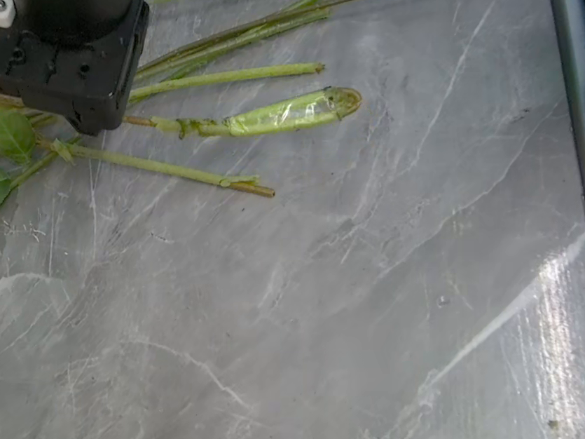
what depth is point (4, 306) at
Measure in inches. 12.5 in
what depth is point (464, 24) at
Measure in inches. 14.5 in
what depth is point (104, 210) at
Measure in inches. 13.4 in
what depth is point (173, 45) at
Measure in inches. 15.5 in
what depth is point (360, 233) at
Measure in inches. 12.7 in
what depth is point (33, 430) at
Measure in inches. 11.2 in
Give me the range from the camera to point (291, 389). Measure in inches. 11.4 in
